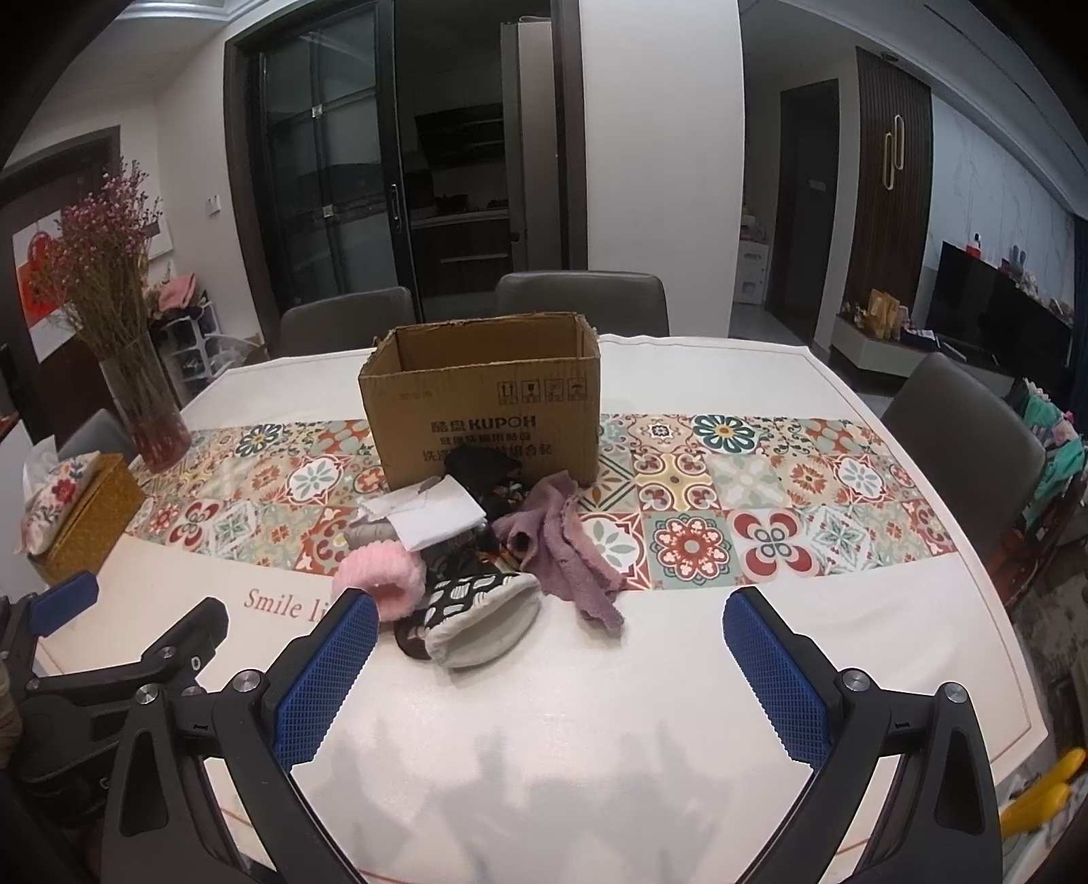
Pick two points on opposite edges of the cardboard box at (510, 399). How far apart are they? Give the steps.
Actual size ≈ 23.0 cm
Endpoints: (363, 403), (599, 398)
Size in pixels = sqrt((599 - 363)^2 + (403 - 398)^2) = 236 px
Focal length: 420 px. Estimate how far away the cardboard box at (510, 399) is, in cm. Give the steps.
Depth = focal length * actual size / size in pixels = 420 * 23.0 / 236 = 40.9 cm
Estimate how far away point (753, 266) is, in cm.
315.3
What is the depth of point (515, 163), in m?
1.420
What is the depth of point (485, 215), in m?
2.945
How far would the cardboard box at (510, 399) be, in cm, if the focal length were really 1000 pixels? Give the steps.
Depth = focal length * actual size / size in pixels = 1000 * 23.0 / 236 = 97.5 cm
